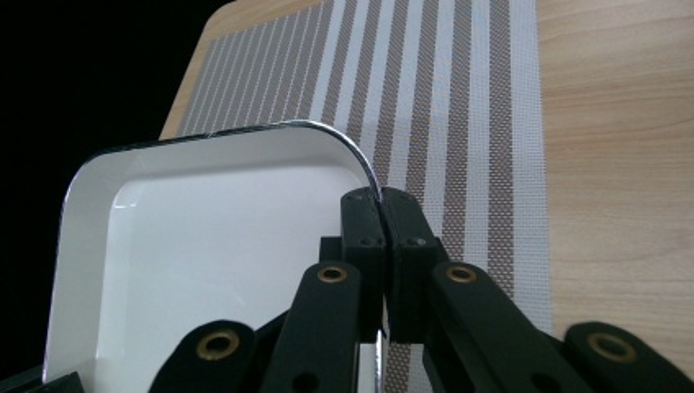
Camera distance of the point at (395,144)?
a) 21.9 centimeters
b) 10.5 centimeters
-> a
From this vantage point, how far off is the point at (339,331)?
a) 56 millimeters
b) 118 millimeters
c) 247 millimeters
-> a
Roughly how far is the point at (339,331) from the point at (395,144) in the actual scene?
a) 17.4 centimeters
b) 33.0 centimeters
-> a
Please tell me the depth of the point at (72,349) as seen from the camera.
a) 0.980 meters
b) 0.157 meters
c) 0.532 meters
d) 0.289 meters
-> b
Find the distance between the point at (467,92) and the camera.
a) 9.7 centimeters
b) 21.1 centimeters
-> b
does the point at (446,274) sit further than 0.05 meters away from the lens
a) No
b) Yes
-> b
